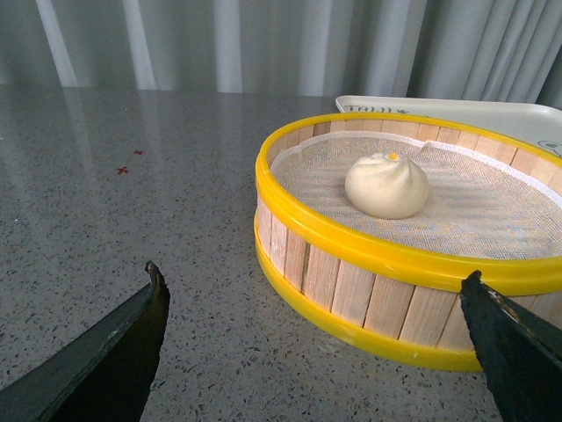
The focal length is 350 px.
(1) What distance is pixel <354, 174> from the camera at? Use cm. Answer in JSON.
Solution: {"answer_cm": 25.1}
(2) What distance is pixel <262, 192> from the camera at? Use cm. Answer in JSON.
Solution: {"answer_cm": 20.7}
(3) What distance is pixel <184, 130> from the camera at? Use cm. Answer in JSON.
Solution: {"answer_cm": 46.7}
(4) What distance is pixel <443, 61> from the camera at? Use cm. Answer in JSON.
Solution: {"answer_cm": 63.8}
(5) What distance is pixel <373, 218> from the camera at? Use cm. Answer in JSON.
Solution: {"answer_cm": 24.8}
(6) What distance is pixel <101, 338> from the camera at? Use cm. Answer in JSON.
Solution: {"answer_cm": 7.2}
